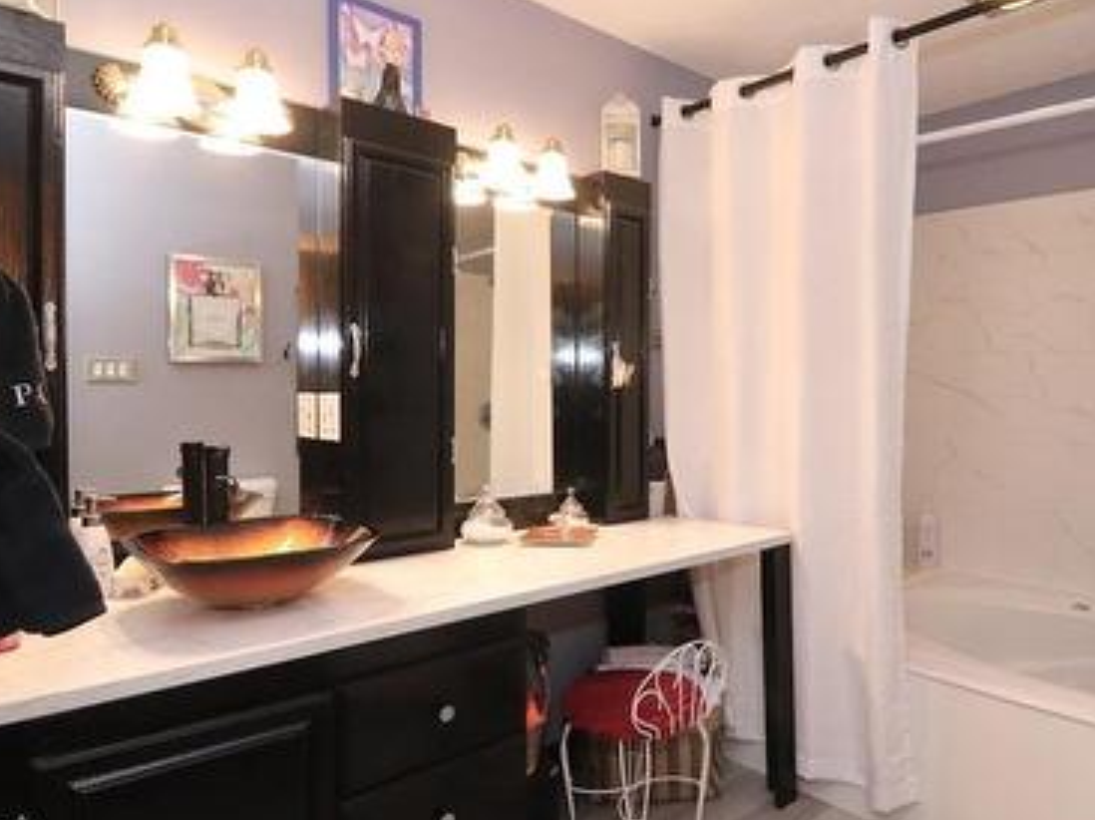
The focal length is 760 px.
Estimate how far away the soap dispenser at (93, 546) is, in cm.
138.3
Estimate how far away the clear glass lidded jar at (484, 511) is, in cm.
205.1
